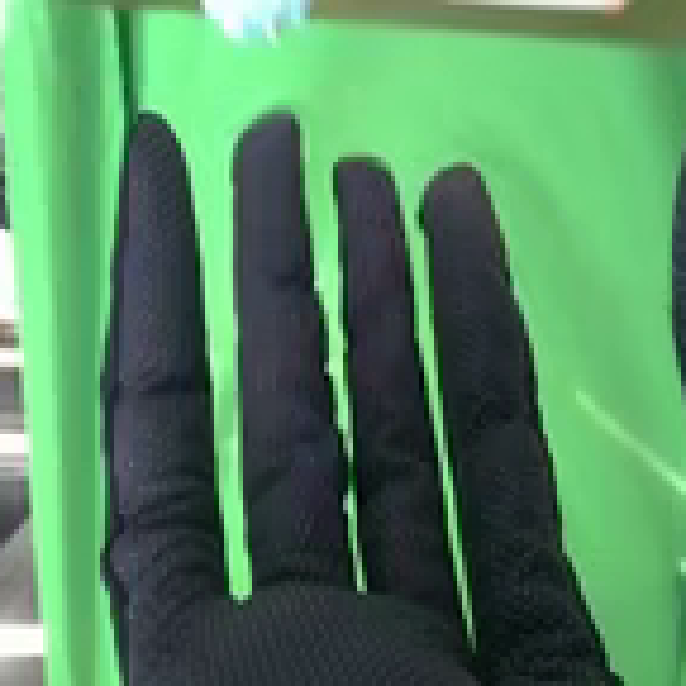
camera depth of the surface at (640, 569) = 1.23 m
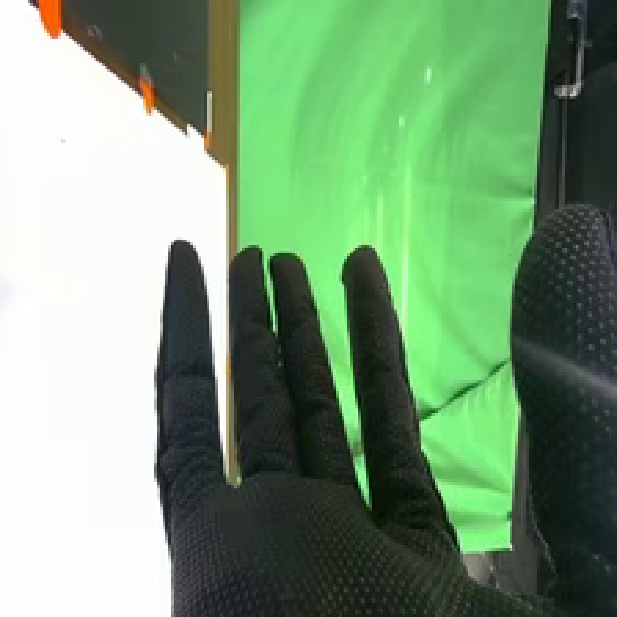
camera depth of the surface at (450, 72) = 1.24 m
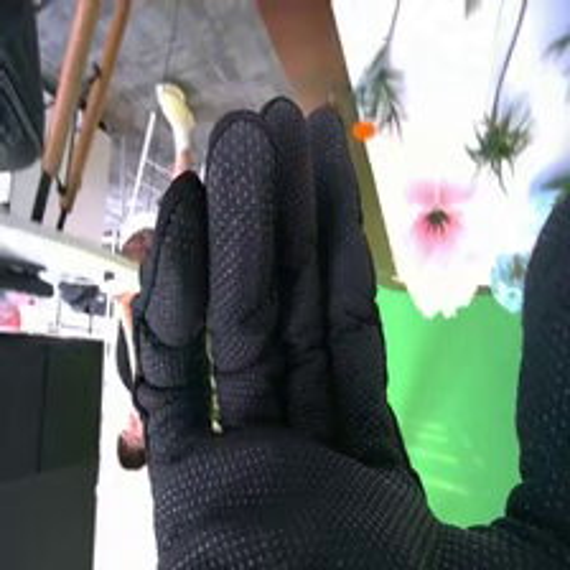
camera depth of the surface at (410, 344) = 1.26 m
